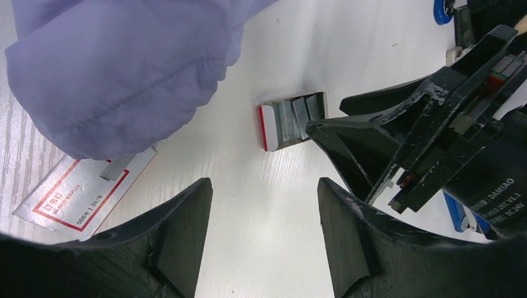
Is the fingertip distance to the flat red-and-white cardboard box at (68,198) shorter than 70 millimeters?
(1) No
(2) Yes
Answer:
(1)
